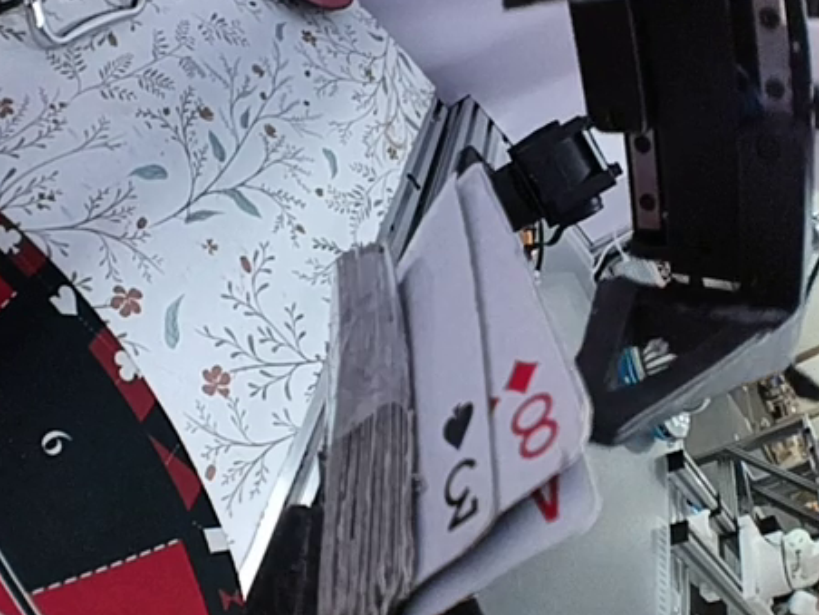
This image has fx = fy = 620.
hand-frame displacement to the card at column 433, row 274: right: 1.3cm, then up: 3.0cm, then forward: 3.3cm
